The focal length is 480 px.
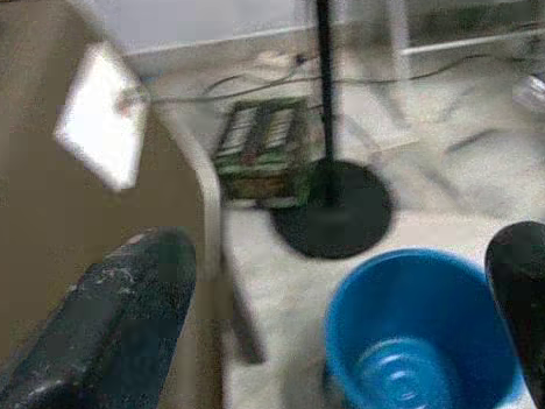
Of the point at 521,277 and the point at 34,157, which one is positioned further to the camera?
the point at 34,157

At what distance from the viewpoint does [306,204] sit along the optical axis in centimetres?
104.6

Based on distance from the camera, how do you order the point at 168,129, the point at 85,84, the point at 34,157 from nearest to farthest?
the point at 34,157
the point at 85,84
the point at 168,129

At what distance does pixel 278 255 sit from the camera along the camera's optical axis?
0.988m

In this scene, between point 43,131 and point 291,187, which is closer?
point 43,131

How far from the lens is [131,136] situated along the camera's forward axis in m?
0.322

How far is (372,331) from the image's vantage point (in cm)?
80.2

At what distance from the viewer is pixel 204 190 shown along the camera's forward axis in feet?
1.351

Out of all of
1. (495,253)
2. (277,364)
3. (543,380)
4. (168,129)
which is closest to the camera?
(543,380)

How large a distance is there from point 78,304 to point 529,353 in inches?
2.97

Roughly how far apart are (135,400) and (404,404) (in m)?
0.801

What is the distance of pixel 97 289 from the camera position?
2.80 inches

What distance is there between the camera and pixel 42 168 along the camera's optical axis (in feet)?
0.797

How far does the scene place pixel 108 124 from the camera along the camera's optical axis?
11.97 inches

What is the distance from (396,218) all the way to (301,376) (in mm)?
398

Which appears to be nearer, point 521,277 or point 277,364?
point 521,277

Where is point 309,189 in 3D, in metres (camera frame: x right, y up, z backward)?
(0.082, 0.032, -1.059)

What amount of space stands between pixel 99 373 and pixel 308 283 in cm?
89.3

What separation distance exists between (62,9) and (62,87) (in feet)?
0.202

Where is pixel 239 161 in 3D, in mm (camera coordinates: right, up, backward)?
(-67, 86, -977)

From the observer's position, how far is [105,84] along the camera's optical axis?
1.035ft

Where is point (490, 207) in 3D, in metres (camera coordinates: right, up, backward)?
(0.478, -0.008, -1.001)
